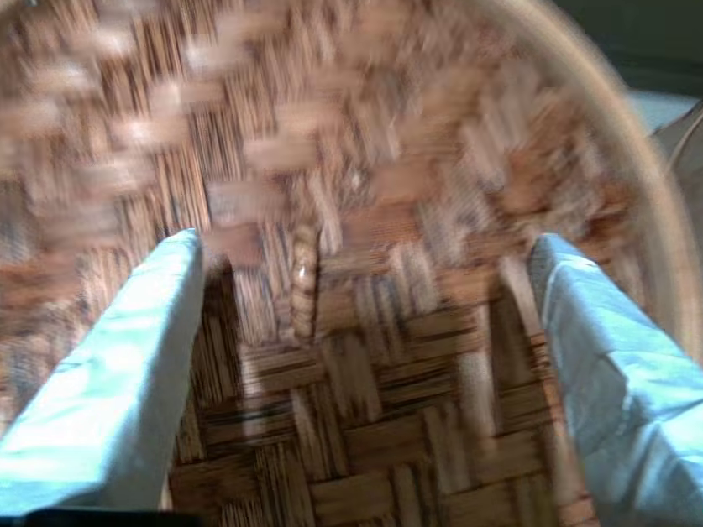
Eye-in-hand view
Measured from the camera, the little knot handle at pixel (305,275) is 0.17 metres away.
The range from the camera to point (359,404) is 0.17 metres.
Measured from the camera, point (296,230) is 0.18 metres away.
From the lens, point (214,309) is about 0.17 metres away.
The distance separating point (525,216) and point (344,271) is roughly 0.07 metres.
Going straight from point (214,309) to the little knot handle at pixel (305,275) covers 0.03 metres.
